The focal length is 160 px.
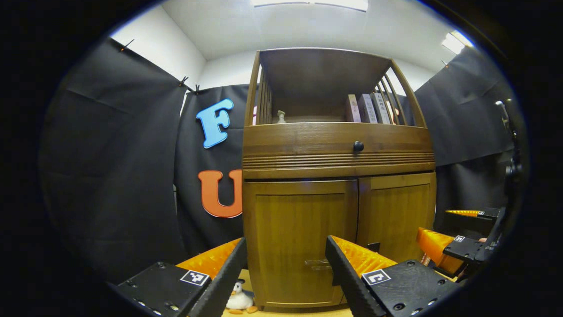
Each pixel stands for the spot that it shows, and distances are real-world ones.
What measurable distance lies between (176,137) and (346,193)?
94.4cm

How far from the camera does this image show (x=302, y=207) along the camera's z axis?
332 millimetres

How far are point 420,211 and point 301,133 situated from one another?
429 mm

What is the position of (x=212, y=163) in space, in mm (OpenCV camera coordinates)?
(-384, 25, 834)

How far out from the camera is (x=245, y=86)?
96.9 cm

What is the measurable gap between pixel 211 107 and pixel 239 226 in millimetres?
823

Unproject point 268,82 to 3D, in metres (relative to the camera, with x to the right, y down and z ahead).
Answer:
(-0.069, -0.423, 0.704)

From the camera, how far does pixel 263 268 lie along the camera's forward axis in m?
0.311

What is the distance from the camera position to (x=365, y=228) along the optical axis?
1.037 ft

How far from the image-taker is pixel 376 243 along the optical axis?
30.0 cm

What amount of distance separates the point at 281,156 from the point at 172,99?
0.867m

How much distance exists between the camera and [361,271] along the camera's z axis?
0.223 feet

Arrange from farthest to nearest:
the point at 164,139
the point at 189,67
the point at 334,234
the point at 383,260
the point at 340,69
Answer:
the point at 189,67 > the point at 164,139 > the point at 340,69 > the point at 334,234 > the point at 383,260

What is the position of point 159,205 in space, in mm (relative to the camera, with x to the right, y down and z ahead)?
(-627, 253, 608)

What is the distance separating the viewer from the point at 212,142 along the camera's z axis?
86.6 cm

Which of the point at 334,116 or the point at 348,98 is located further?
the point at 334,116

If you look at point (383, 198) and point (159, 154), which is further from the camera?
point (159, 154)

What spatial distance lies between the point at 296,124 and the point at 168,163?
2.432 feet

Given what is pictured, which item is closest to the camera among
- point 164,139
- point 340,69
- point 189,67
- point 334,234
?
point 334,234

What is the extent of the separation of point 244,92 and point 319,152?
0.841 metres

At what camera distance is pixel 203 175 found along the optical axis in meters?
0.804

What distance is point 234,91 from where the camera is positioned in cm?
95.2

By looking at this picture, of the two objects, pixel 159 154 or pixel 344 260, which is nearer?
pixel 344 260
